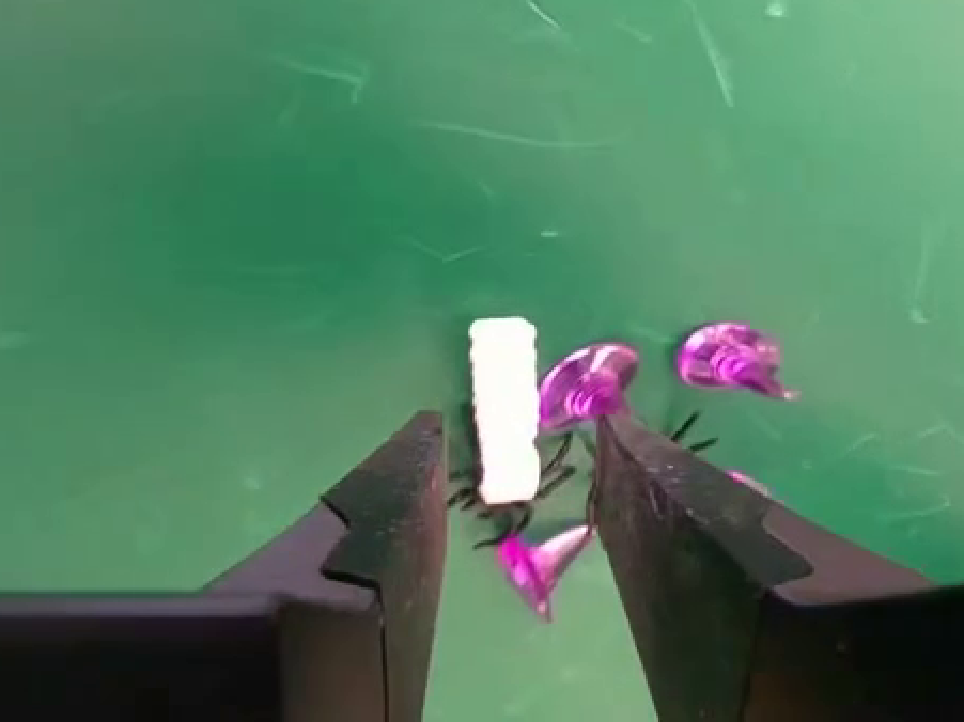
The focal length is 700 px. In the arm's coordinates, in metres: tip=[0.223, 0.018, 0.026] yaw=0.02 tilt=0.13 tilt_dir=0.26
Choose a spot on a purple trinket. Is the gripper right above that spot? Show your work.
Purple trinket: at (729, 355)
Going straight down, the gripper lands at: (506, 378)
Error right in the image ≈ 0.051 m
Error up in the image ≈ 0.000 m
Image right, in the arm's axes = (cos(yaw), sin(yaw)) = (cos(0.02), sin(0.02)) = (1.000, 0.020)
Image up, in the arm's axes = (-sin(yaw), cos(yaw)) = (-0.020, 1.000)
Move = error right × image right + error up × image up = 0.051 × (1.000, 0.020) + 0.000 × (-0.020, 1.000) = (0.051, 0.001) m
Goal = tip + move = (0.223, 0.018) + (0.051, 0.001) = (0.274, 0.019) m
Length of the move = √(0.051² + 0.001²) = 0.051 m
Lined up (within 0.02 m)? 0.051 ≥ 0.02, so no
